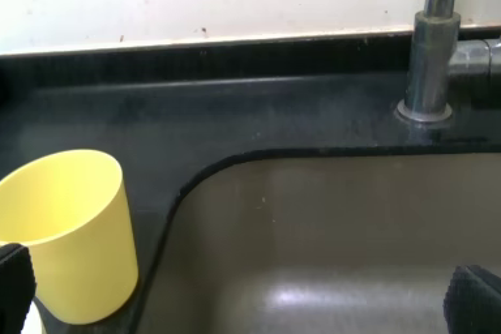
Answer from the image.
With image rows numbered from the top starting at zero, is the row number of the yellow cup at pixel (54,209) smaller than that of the faucet at pixel (442,59)?
Answer: no
If a robot that mixes up left and right were told to grab the one on the right in this view, which of the faucet at pixel (442,59) or the yellow cup at pixel (54,209) would it grab?
Answer: the yellow cup
Swinging the camera right or left would put the faucet at pixel (442,59) farther from the centre of view. Which is it?
Answer: left
A hand reaching in from which edge of the photo is more likely to knock the yellow cup at pixel (54,209), right or left?
Answer: left
Looking from the bottom of the picture upward, is the yellow cup at pixel (54,209) seen later than the faucet at pixel (442,59)?
Answer: no
